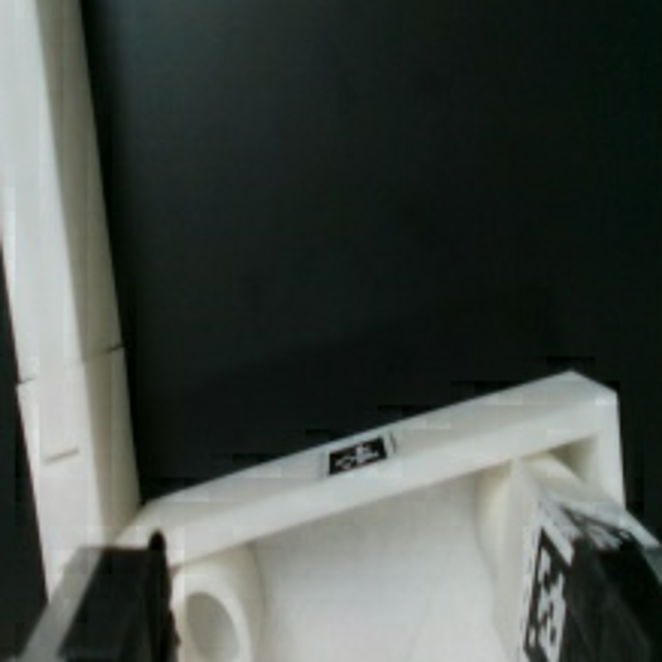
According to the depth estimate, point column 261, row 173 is 0.17 m from the camera.
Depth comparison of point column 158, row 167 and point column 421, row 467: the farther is point column 158, row 167.
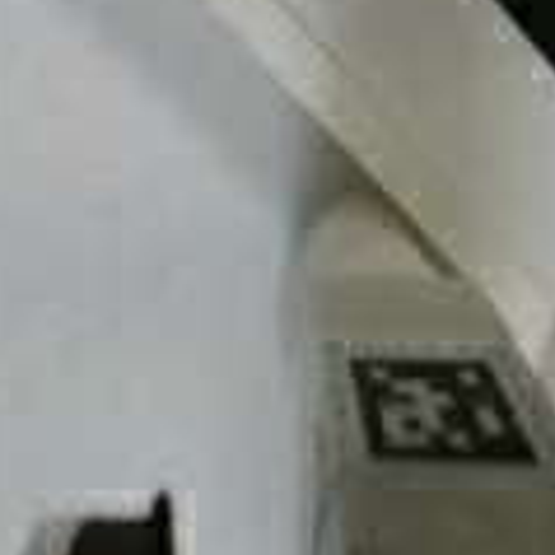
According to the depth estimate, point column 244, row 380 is 0.16 m from the camera.
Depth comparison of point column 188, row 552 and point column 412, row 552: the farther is point column 188, row 552.
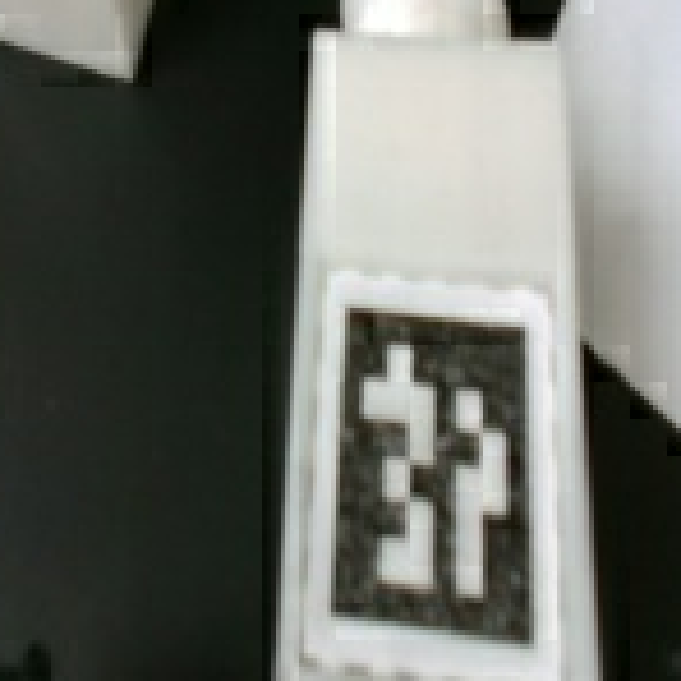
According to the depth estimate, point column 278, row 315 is 0.11 m from the camera.
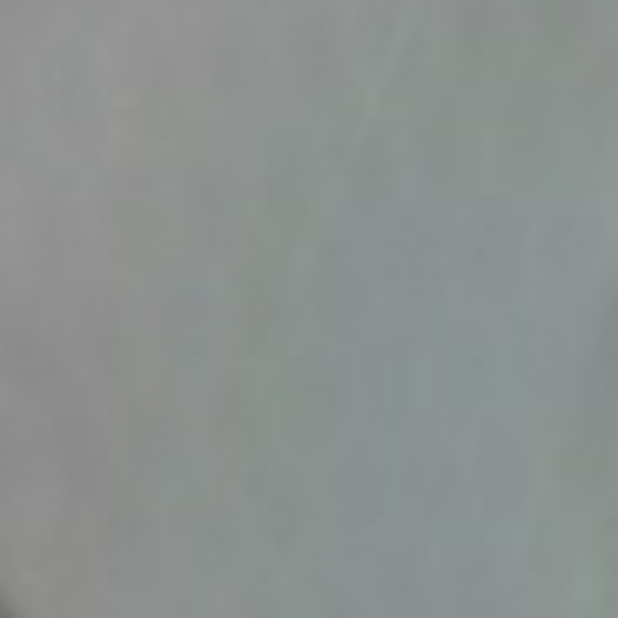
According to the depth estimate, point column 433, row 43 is 0.13 m from the camera.
